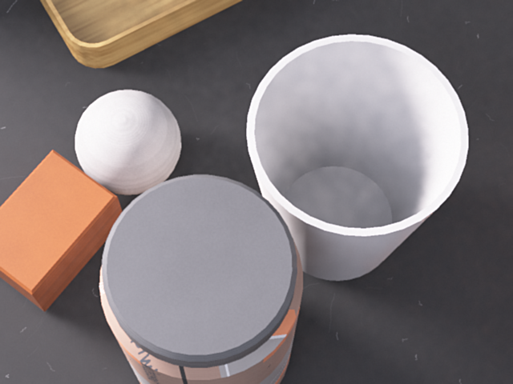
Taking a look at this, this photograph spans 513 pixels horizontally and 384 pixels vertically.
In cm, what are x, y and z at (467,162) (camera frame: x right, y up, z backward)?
(11.1, 1.5, -52.3)

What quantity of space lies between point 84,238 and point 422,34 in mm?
220

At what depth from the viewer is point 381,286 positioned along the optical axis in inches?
19.60

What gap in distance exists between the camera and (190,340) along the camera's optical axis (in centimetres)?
35.1

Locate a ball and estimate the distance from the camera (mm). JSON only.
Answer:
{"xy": [127, 142], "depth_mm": 470}

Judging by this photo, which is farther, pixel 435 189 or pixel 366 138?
pixel 366 138

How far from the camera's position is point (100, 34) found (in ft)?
1.788

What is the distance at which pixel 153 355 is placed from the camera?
36.0 cm

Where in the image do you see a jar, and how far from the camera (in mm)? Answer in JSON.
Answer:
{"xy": [202, 284], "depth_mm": 359}

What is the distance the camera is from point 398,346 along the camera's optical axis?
1.597 feet

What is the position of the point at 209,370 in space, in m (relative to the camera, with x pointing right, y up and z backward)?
(-0.017, -0.066, -0.364)

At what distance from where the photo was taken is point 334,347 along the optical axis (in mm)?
486

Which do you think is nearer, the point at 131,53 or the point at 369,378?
the point at 369,378

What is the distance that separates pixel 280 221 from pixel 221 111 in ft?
0.574

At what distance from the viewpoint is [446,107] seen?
1.380 feet

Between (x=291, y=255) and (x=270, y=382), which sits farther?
(x=270, y=382)

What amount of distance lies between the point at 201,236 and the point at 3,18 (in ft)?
0.816

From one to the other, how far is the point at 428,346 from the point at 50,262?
18.7 cm

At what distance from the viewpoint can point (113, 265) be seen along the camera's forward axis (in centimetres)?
36.1
